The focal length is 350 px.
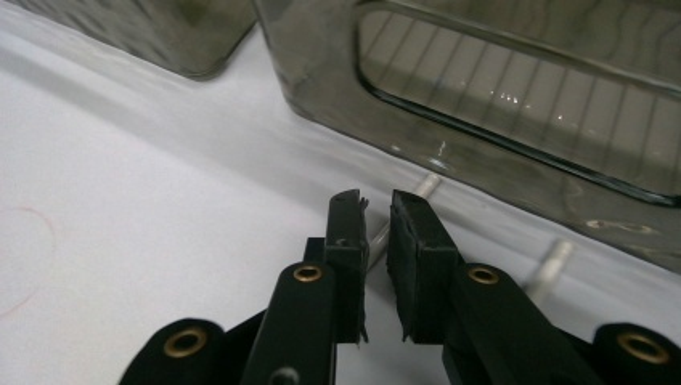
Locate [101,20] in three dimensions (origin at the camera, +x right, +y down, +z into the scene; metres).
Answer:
(-0.092, -0.066, 0.133)

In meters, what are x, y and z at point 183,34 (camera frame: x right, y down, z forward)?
(-0.055, -0.056, 0.122)

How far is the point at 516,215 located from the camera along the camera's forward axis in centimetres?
11.2

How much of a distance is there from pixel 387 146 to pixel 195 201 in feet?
0.23

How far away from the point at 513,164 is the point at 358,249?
0.05m

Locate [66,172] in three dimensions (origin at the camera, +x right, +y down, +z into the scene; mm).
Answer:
(-103, -8, 131)

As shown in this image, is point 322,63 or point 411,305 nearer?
point 411,305

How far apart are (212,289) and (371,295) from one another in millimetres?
51

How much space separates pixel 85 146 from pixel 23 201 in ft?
0.09

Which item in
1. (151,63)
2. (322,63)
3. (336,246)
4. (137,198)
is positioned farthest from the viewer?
(151,63)

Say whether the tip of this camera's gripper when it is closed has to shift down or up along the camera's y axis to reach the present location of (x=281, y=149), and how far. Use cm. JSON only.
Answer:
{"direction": "up", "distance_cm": 2.2}

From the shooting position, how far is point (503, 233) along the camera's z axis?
0.361ft

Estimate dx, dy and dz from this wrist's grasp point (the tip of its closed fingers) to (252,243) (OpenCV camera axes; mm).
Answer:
(-38, 10, 3)

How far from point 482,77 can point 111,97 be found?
148mm

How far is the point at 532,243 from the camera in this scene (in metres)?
0.11

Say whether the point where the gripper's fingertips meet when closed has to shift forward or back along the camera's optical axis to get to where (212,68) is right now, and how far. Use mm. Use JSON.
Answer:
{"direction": "forward", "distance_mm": 26}

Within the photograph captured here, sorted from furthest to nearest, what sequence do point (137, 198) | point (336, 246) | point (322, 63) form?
point (137, 198)
point (322, 63)
point (336, 246)

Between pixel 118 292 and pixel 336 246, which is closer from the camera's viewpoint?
pixel 336 246

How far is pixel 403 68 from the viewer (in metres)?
0.14

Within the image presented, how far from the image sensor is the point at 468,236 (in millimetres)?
111

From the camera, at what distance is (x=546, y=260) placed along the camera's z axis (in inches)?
4.16

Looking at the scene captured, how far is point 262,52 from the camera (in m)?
0.14

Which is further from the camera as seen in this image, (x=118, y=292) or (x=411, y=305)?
(x=118, y=292)

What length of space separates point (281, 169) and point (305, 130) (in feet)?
0.06

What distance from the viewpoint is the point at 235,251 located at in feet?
0.38

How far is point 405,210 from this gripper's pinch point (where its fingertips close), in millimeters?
33

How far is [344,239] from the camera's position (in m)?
0.07
